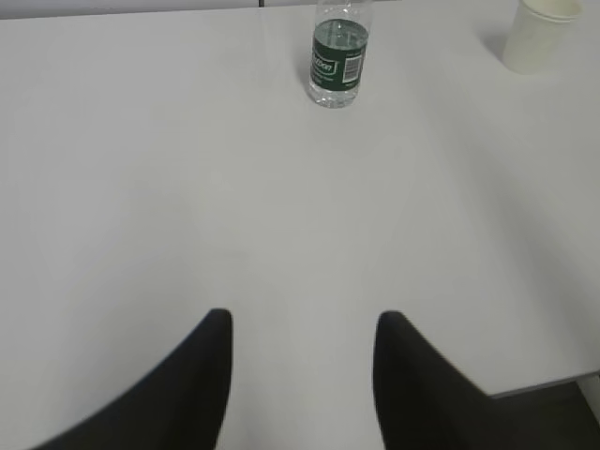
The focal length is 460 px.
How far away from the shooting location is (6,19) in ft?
2.058

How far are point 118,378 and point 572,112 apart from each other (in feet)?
1.750

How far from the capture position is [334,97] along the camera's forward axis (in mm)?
501

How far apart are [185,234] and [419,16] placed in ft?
1.535

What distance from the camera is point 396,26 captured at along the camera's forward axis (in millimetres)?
630

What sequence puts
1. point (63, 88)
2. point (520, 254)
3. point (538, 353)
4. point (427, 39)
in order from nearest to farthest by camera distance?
point (538, 353) → point (520, 254) → point (63, 88) → point (427, 39)

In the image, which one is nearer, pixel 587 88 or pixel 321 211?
pixel 321 211

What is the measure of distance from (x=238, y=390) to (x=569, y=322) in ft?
0.849

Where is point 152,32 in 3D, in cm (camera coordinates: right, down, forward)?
(-18.8, -22.5, 59.1)

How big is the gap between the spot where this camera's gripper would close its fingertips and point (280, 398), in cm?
22.0

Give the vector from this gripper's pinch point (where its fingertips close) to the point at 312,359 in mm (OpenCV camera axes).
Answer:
(7, 77, 214)

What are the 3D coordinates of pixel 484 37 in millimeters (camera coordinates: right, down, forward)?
(246, -231, 624)

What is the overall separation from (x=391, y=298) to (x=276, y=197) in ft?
0.459

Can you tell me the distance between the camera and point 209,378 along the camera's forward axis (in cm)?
9.3

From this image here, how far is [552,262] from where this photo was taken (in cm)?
39.8

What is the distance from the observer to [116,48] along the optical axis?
0.565 m

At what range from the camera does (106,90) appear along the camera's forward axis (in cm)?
51.4

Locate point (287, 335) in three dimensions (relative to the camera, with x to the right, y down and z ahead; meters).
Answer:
(-0.010, 0.094, 0.345)

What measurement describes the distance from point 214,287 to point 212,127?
19.0cm

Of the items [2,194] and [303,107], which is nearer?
[2,194]

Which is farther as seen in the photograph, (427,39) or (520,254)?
(427,39)

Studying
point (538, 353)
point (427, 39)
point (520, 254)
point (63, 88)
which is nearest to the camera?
point (538, 353)

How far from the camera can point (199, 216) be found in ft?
1.348

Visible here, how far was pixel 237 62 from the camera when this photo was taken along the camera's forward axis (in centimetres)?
56.1

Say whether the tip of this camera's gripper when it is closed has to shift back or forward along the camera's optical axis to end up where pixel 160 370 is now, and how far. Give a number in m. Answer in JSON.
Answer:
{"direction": "back", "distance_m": 0.034}

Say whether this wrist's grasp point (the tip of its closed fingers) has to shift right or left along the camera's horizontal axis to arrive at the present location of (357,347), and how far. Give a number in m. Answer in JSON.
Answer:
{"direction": "right", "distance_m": 0.040}
